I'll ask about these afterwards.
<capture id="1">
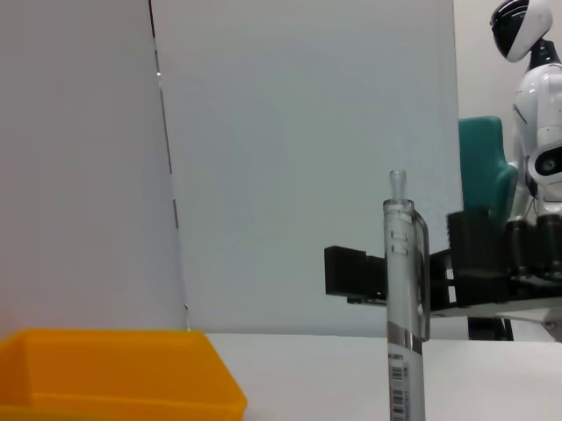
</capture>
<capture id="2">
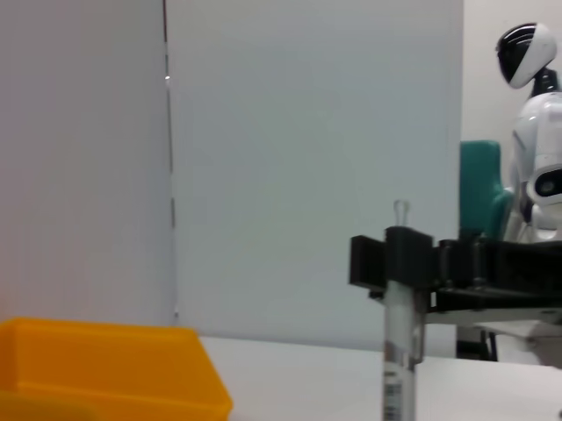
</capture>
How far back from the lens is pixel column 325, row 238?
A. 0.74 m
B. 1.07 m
A. 0.74 m
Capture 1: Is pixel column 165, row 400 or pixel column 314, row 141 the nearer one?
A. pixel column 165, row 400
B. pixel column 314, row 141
A. pixel column 165, row 400
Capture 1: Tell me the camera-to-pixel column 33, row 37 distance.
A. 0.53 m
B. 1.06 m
A. 0.53 m
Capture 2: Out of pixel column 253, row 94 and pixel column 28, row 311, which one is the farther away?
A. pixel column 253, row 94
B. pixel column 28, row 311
A. pixel column 253, row 94
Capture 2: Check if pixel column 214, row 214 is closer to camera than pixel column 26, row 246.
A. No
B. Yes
A. No
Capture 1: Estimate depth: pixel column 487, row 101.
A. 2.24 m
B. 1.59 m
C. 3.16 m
A. 2.24 m
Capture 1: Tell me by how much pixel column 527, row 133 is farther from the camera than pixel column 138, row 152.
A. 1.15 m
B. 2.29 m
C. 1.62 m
A. 1.15 m
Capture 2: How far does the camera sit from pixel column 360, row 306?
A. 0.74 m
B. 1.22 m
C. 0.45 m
A. 0.74 m
